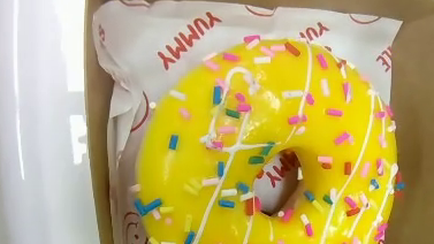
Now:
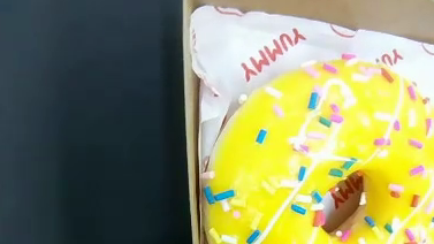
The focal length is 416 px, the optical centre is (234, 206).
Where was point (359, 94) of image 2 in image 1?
moved
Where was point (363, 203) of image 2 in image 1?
moved
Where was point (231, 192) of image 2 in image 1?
moved
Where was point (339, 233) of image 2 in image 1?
moved
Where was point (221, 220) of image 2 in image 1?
moved
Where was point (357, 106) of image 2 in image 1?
moved
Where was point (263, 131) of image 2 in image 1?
moved
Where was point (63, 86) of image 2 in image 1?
out of view
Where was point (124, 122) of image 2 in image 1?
out of view
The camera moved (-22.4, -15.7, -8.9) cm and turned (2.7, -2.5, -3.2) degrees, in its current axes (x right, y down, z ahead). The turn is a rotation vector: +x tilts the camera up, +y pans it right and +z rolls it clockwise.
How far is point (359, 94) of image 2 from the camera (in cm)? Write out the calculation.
Match in image 1: it moved, so can't triangulate
Depth by eye ≈ 10.6 cm
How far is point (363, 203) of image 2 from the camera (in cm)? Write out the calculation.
Match in image 1: it moved, so can't triangulate
Depth by eye ≈ 13.1 cm
